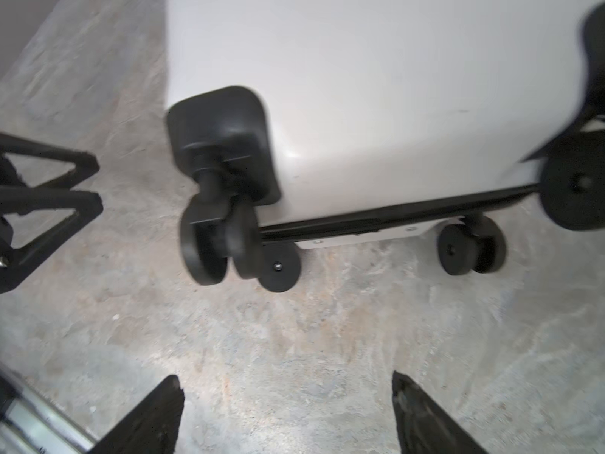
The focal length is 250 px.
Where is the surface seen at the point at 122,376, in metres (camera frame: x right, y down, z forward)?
(-0.242, 0.187, 0.311)

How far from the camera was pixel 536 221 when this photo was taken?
1.167 ft

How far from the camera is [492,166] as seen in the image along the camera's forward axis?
18.1 cm

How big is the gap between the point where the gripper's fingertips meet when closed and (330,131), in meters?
0.120

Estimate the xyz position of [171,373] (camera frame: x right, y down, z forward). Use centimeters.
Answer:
(-17.2, 18.0, 31.0)

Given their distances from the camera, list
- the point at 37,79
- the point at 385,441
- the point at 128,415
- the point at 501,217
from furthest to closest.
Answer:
the point at 37,79 → the point at 501,217 → the point at 385,441 → the point at 128,415

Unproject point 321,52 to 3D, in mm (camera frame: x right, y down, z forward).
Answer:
(10, -92, 152)

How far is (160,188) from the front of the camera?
376mm

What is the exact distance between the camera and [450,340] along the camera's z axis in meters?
0.321

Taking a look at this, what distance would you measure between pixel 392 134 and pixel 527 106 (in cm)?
6.7

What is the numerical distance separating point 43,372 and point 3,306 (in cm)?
11.7

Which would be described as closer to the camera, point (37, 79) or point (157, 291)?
point (157, 291)

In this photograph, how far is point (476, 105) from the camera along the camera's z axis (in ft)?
0.468

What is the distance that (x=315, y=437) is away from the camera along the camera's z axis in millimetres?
296

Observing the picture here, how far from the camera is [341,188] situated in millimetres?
177

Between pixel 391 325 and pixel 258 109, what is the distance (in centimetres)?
28.7

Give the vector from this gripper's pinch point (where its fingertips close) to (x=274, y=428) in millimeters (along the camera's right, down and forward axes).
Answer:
(-26, 176, 207)

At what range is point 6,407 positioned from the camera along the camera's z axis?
29.3 cm

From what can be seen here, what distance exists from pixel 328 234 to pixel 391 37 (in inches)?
5.55

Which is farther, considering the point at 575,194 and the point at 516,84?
the point at 575,194

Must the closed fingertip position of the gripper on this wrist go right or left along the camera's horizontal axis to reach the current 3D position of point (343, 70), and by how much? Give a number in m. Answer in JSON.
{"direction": "right", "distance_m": 0.031}

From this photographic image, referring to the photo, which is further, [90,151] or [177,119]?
[90,151]

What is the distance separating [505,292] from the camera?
33.5 cm

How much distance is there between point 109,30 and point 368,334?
25.35 inches

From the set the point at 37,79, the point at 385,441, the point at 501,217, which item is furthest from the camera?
the point at 37,79

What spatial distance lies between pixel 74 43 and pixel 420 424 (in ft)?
2.256

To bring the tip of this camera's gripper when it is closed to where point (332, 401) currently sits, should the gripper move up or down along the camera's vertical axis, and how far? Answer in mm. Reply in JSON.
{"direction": "down", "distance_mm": 145}
